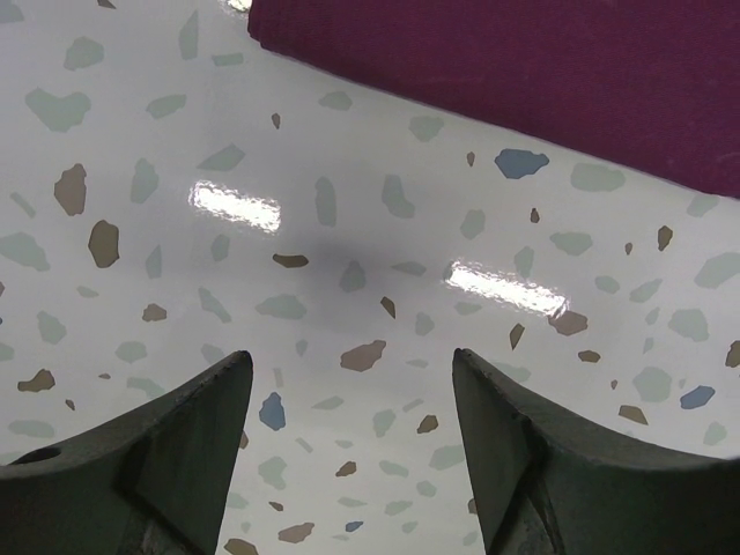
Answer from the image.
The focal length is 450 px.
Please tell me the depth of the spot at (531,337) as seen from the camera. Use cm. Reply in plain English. The distance from the camera to the spot at (531,337) is 19.6 centimeters.
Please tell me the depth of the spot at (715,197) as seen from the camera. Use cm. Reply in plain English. The distance from the camera to the spot at (715,197) is 17.2 centimeters.
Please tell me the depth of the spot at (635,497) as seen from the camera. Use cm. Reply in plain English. The distance from the camera to the spot at (635,497) is 4.9 centimeters.
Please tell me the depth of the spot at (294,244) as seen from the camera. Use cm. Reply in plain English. The distance from the camera to the spot at (294,244) is 17.9 centimeters.
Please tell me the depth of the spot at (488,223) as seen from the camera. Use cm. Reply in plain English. The distance from the camera to the spot at (488,223) is 17.6 centimeters.
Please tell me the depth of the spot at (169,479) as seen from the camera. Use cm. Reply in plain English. The distance from the camera to the spot at (169,479) is 8.6 centimeters.
